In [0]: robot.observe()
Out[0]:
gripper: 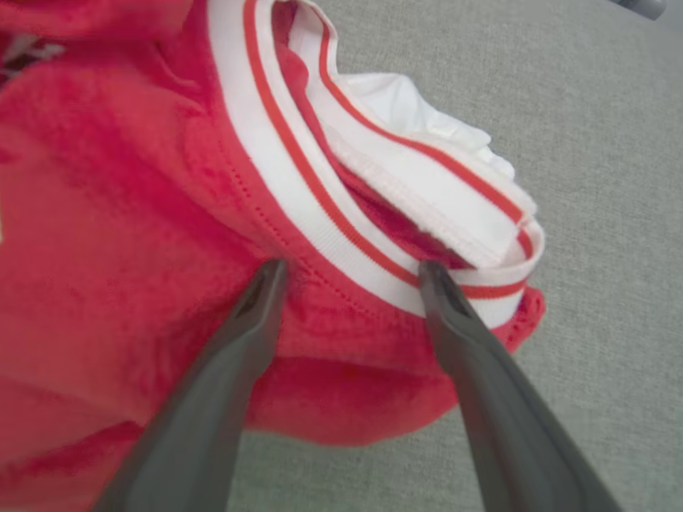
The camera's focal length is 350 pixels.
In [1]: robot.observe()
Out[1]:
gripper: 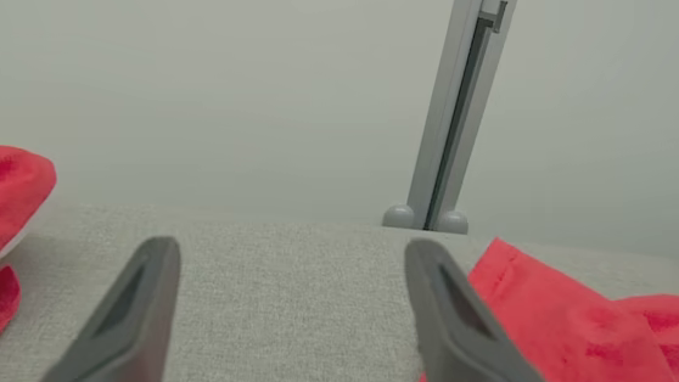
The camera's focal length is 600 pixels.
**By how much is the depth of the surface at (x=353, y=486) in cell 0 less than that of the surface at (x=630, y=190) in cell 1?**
0.67 m.

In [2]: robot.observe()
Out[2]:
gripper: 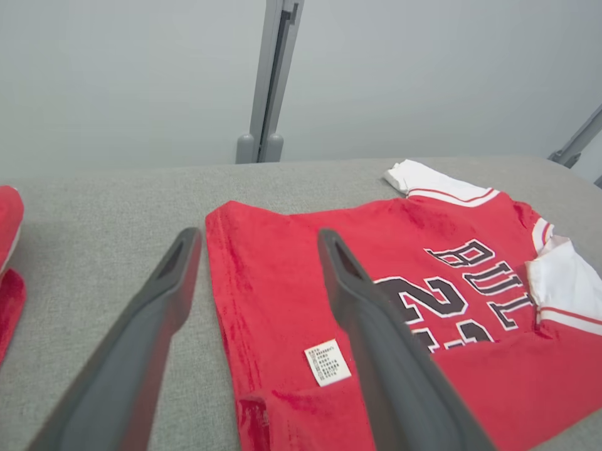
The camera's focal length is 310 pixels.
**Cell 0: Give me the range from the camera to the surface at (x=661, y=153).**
0.17 m.

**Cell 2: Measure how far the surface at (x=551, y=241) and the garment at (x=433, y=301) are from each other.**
0.21 m.

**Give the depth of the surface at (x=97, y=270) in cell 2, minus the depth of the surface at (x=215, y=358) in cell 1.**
-0.04 m.

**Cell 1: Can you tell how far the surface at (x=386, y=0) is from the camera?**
0.69 m.

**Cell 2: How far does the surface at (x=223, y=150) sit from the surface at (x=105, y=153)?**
0.26 m.

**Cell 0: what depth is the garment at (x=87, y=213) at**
0.10 m.

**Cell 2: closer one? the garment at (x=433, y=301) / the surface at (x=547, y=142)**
The garment at (x=433, y=301).

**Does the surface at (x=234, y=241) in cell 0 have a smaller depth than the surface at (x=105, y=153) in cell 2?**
Yes.

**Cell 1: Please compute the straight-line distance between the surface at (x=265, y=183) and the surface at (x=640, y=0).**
0.49 m.

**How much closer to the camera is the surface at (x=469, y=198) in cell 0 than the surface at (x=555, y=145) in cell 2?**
0.99 m.

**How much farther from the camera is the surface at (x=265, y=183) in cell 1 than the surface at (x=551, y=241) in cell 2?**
0.39 m.

